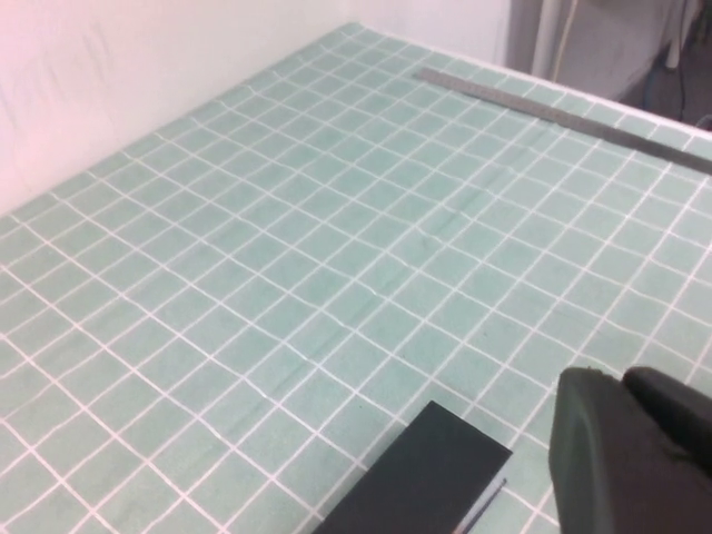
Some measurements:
### How far away from the viewer does pixel <46, 130> sit? (in inches)
27.6 inches

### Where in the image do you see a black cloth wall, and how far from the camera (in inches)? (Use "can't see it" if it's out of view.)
can't see it

### In this image, which is closer: the grey strip at pixel <556, 117> or pixel <265, 438>? (Use "can't see it" if it's out of view.)
pixel <265, 438>

### Work out how far pixel <566, 211> is from the camera's viewpoint. (in inches)
25.6 inches

